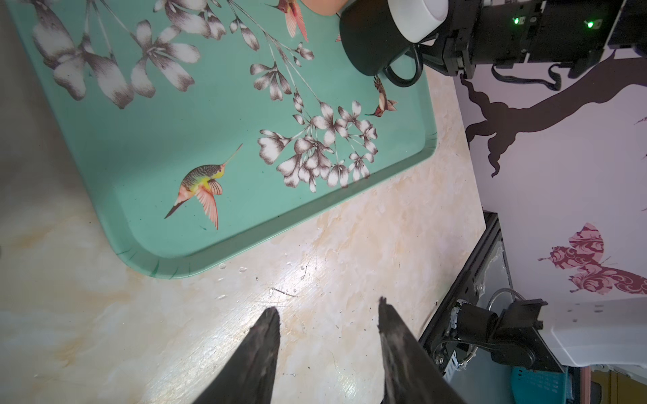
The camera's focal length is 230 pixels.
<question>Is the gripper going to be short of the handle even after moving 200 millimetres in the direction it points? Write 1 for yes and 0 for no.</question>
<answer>1</answer>
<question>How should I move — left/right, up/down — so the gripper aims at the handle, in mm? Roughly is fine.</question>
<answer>120 millimetres to the right, 73 millimetres up</answer>
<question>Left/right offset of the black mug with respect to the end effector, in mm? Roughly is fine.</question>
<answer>65 millimetres to the right</answer>
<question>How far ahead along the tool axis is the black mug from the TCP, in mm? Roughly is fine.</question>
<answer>252 millimetres</answer>
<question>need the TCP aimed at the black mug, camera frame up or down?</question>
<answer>up</answer>
